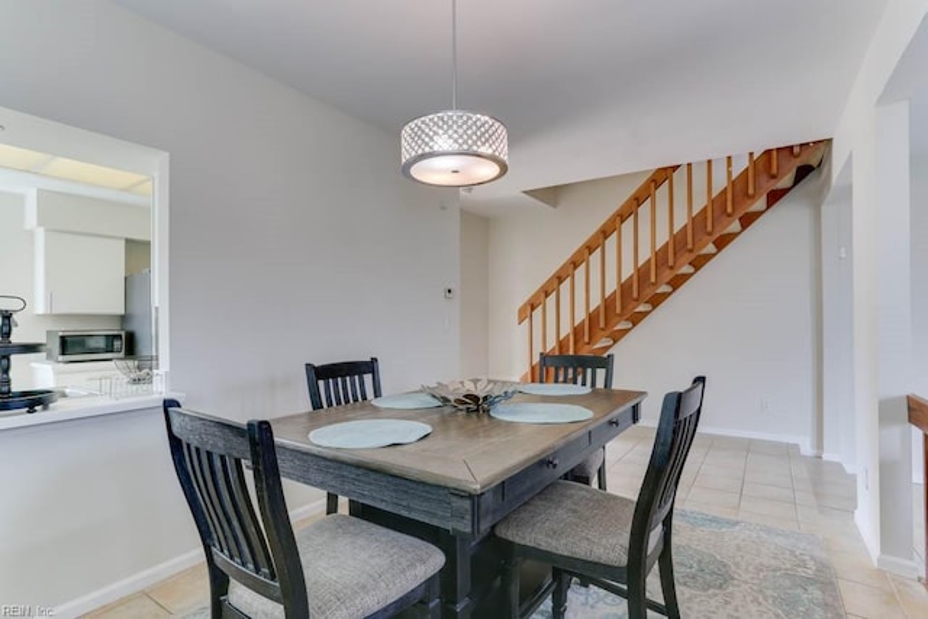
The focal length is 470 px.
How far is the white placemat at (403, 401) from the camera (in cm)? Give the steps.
Edges: (372, 404), (438, 398)
True span ≈ 29.4 cm
Apparent span = sqrt((438 - 372)^2 + (404 - 398)^2) = 66 px
Depth = focal length * true span / apparent span = 470 * 29.4 / 66 = 209.4 cm
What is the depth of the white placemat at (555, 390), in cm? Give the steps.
Edges: (518, 389), (591, 389)
True span ≈ 37.3 cm
Apparent span = 591 - 518 = 73 px
Depth = focal length * true span / apparent span = 470 * 37.3 / 73 = 240.2 cm
